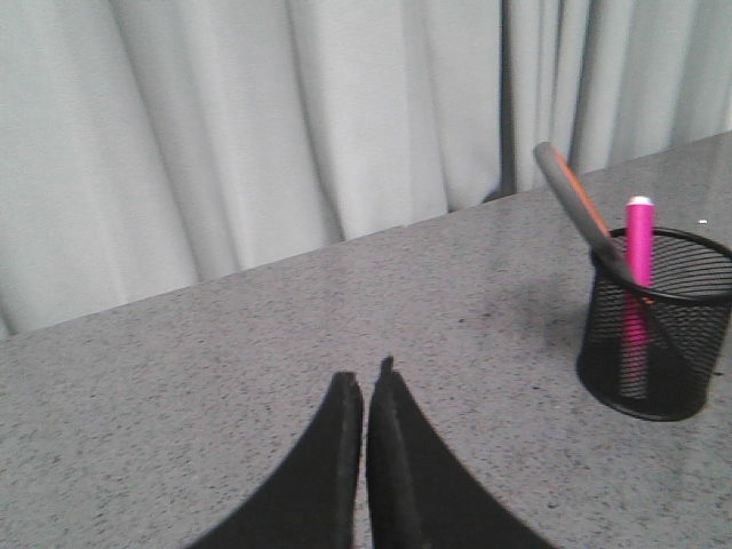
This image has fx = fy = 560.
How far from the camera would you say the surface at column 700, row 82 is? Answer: 0.772m
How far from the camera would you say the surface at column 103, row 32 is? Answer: 0.397m
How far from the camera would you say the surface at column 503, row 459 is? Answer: 0.339m
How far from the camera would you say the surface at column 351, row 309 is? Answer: 0.481m
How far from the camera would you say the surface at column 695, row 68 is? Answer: 0.757m
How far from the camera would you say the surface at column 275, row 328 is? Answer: 0.462m
